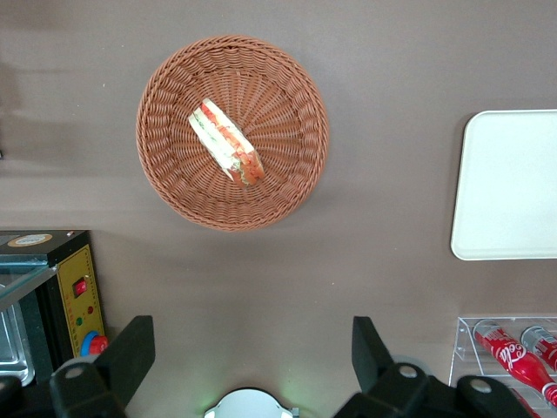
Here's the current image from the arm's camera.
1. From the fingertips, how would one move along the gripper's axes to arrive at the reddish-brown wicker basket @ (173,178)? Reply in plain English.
16.3 cm to the left, 4.3 cm up and 40.8 cm forward in the gripper frame.
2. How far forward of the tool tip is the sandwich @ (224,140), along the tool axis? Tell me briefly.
Approximately 32.8 cm.
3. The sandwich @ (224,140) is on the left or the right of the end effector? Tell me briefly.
The sandwich @ (224,140)? left.
